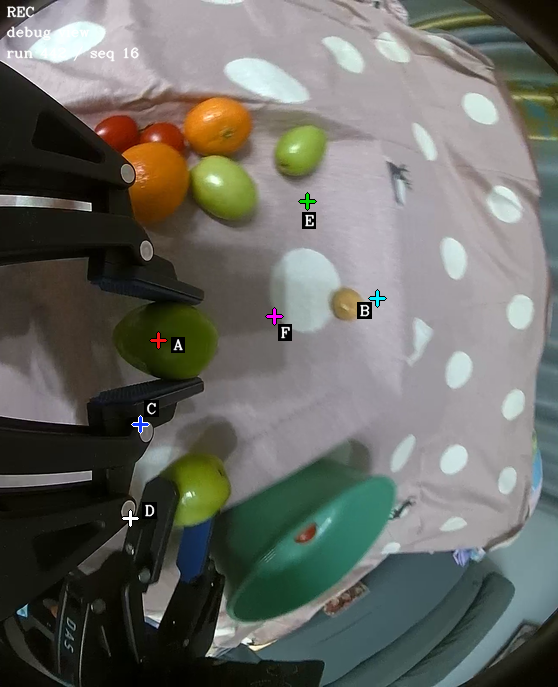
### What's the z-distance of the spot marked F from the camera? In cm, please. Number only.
19.7

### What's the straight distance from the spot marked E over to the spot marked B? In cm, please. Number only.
11.0

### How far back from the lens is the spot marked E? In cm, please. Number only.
19.5

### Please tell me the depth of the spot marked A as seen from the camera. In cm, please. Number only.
9.4

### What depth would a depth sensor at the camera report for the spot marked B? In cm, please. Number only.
23.3

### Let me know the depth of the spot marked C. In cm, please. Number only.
7.4

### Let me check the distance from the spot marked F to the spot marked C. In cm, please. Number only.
13.9

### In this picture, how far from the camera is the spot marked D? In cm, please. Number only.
6.2

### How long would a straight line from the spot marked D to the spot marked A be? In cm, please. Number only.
6.5

